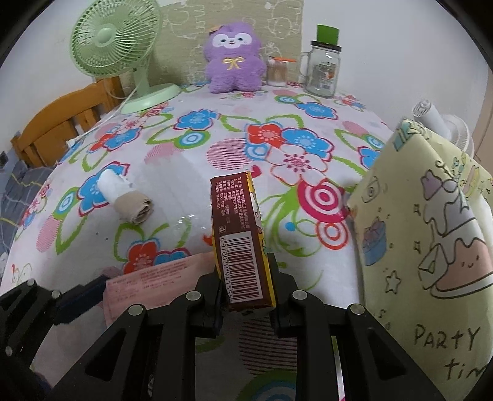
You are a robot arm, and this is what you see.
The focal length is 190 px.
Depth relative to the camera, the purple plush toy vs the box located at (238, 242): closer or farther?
farther
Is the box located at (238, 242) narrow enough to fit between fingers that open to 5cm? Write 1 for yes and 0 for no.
1
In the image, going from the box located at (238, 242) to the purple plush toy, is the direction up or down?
up
